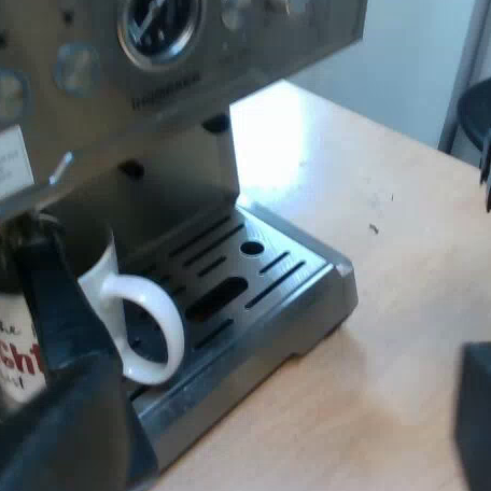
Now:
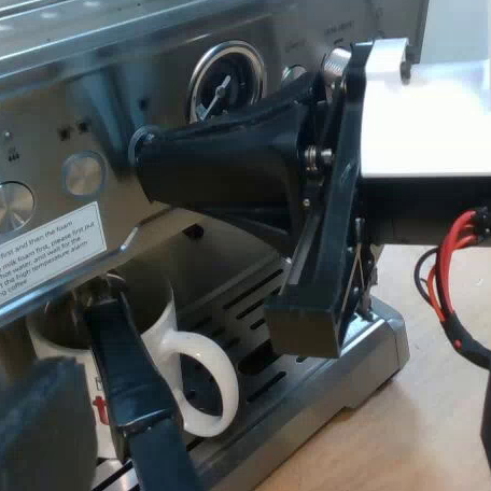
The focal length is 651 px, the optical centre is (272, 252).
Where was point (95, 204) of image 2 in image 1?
[18, 129]
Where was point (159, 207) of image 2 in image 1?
[91, 137]
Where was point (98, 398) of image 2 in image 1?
[34, 346]
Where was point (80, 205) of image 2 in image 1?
[1, 130]
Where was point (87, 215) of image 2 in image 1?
[10, 143]
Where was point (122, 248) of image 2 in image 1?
[51, 181]
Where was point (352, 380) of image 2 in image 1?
[301, 326]
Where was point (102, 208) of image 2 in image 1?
[27, 135]
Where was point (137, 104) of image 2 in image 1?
[61, 18]
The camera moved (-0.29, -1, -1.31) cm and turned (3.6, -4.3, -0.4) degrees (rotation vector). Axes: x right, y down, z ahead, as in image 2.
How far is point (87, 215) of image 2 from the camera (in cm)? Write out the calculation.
In image 1: (10, 143)
Lens distortion: small
Corrected for the turn = (10, 143) rotated by (-3.6, 4.3, 0.4) degrees = (68, 185)
Parallax in y = 185 - 215 = -30 px
Pixels from centre = 185 - 252 = -67 px
Depth = (focal length * move down - pixels from centre * move ahead) / parallax = (651 * (-1) - (-67) * (-1.31)) / (-30) = (-651 - 87.77) / (-30) = -738.77 / (-30) = 24.6 cm
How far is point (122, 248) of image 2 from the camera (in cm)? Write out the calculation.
In image 1: (51, 181)
Lens distortion: small
Corrected for the turn = (51, 181) rotated by (-3.6, 4.3, 0.4) degrees = (106, 222)
Parallax in y = 222 - 248 = -26 px
Pixels from centre = 222 - 252 = -30 px
Depth = (focal length * move down - pixels from centre * move ahead) / parallax = (651 * (-1) - (-30) * (-1.31)) / (-26) = (-651 - 39.3) / (-26) = -690.3 / (-26) = 26.5 cm
